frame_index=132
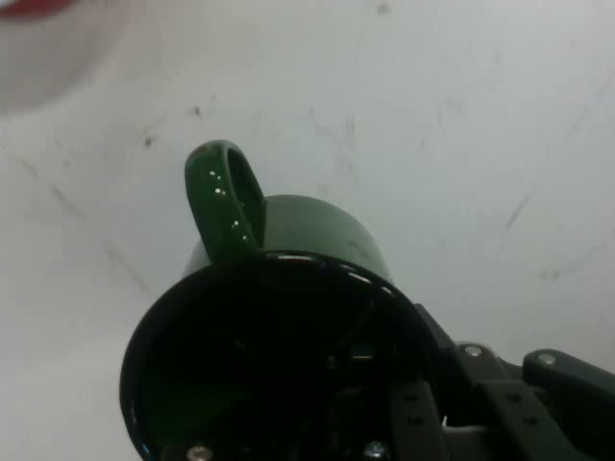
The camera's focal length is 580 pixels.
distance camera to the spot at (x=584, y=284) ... 12 inches
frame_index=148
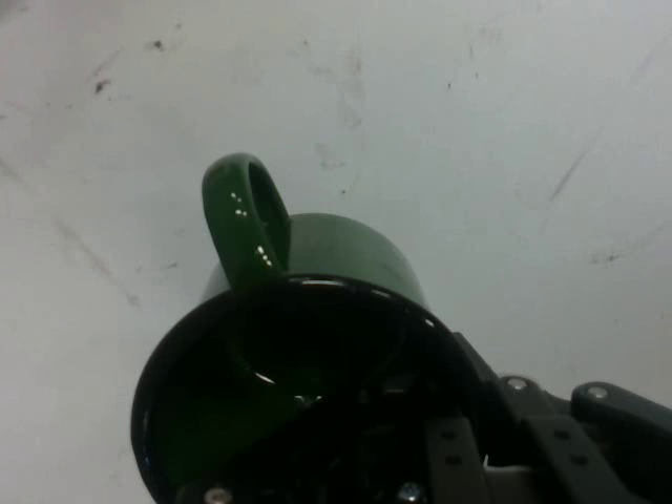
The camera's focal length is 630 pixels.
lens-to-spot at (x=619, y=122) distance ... 10 inches
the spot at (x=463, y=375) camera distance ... 6 inches
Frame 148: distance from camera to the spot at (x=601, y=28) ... 10 inches
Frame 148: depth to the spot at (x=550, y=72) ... 10 inches
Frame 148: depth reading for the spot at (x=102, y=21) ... 12 inches
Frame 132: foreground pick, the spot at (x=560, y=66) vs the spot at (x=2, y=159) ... The spot at (x=560, y=66)
